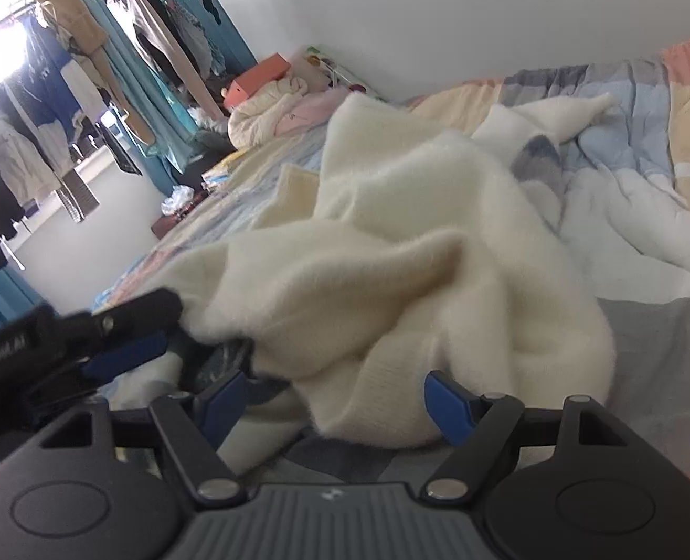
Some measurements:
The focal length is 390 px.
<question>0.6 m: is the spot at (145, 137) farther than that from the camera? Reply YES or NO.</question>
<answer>YES</answer>
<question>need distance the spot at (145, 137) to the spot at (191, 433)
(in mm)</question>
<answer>1725 mm or so.</answer>
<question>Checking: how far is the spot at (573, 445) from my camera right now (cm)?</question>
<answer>Maybe 6.4 cm.</answer>
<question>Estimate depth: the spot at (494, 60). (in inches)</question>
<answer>Roughly 55.7 in.</answer>
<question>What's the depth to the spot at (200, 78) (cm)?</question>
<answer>146.9 cm.</answer>
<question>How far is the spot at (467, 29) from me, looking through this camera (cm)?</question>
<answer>It's roughly 137.6 cm from the lens.</answer>
